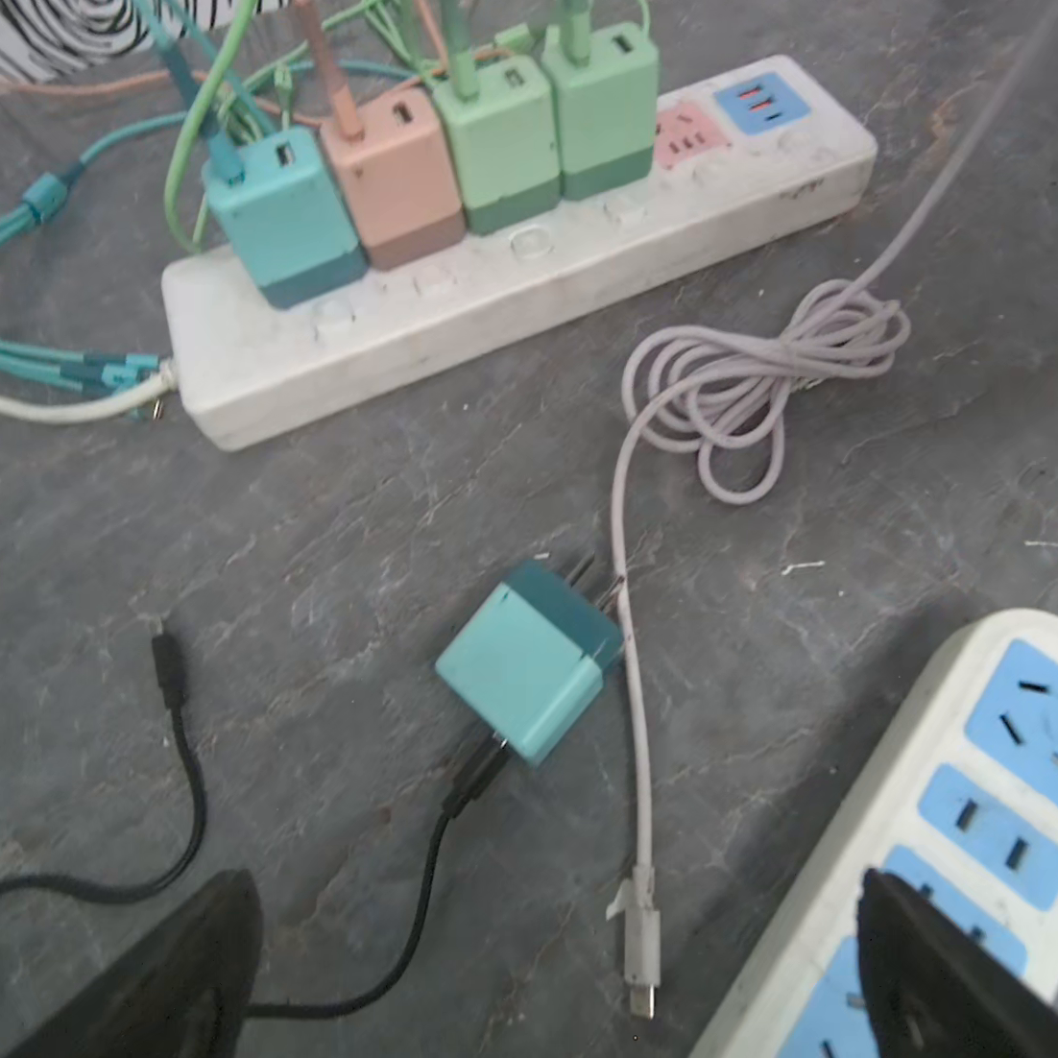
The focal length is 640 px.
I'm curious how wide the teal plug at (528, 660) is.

4.2 centimetres

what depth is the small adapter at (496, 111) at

22.7 centimetres

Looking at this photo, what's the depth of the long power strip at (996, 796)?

16.3 centimetres

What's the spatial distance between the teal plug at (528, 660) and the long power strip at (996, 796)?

12.6 centimetres

